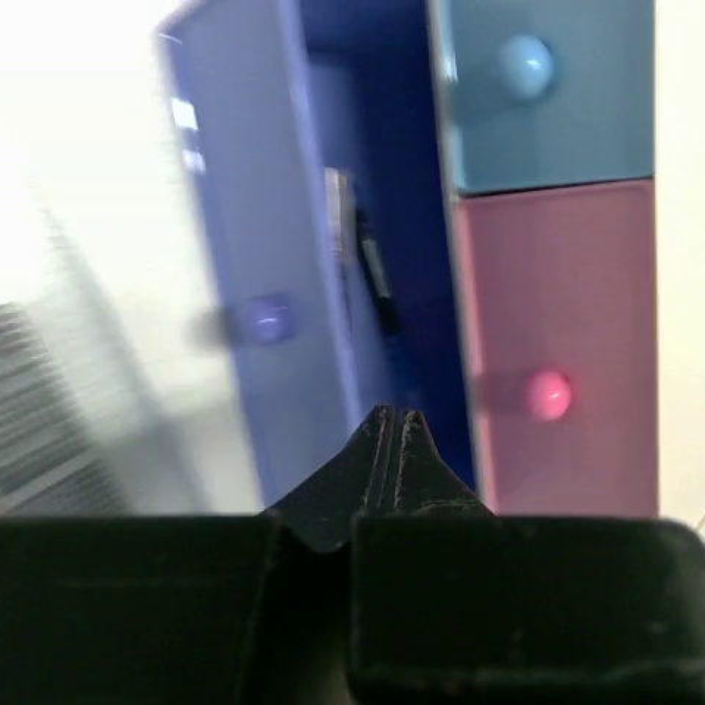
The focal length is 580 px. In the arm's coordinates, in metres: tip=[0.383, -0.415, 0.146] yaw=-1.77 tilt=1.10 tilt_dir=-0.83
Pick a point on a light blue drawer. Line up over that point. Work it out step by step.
Light blue drawer: at (547, 103)
Going straight down, the gripper lands at: (175, 383)
Offset right in the image ≈ 0.059 m
Offset up in the image ≈ 0.095 m
Image right, in the arm's axes = (cos(yaw), sin(yaw)) = (cos(-1.77), sin(-1.77)) = (-0.198, -0.980)
Image up, in the arm's axes = (-sin(yaw), cos(yaw)) = (0.980, -0.198)
Move = offset right * image right + offset up * image up = 0.059 * (-0.198, -0.980) + 0.095 * (0.980, -0.198) = (0.081, -0.077) m
Goal = tip + move = (0.383, -0.415) + (0.081, -0.077) = (0.464, -0.492) m
Length of the move = sqrt(0.081^2 + (-0.077)^2) = 0.112 m
Lined up before the move (within 0.02 m)? 0.112 >= 0.02, so no
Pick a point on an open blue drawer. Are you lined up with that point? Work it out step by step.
Open blue drawer: at (387, 193)
Going straight down, the gripper lands at: (175, 383)
Offset right in the image ≈ 0.102 m
Offset up in the image ≈ 0.088 m
Image right, in the arm's axes = (cos(yaw), sin(yaw)) = (cos(-1.77), sin(-1.77)) = (-0.198, -0.980)
Image up, in the arm's axes = (-sin(yaw), cos(yaw)) = (0.980, -0.198)
Move = offset right * image right + offset up * image up = 0.102 * (-0.198, -0.980) + 0.088 * (0.980, -0.198) = (0.066, -0.117) m
Goal = tip + move = (0.383, -0.415) + (0.066, -0.117) = (0.449, -0.532) m
Length of the move = sqrt(0.066^2 + (-0.117)^2) = 0.134 m
Lined up (within 0.02 m)? 0.134 >= 0.02, so no
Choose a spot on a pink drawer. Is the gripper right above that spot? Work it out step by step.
Pink drawer: at (576, 309)
Going straight down, the gripper lands at: (175, 383)
Offset right in the image ≈ 0.071 m
Offset up in the image ≈ 0.030 m
Image right, in the arm's axes = (cos(yaw), sin(yaw)) = (cos(-1.77), sin(-1.77)) = (-0.198, -0.980)
Image up, in the arm's axes = (-sin(yaw), cos(yaw)) = (0.980, -0.198)
Move = offset right * image right + offset up * image up = 0.071 * (-0.198, -0.980) + 0.030 * (0.980, -0.198) = (0.015, -0.076) m
Goal = tip + move = (0.383, -0.415) + (0.015, -0.076) = (0.398, -0.491) m
Length of the move = sqrt(0.015^2 + (-0.076)^2) = 0.077 m
Lined up (within 0.02 m)? 0.077 >= 0.02, so no
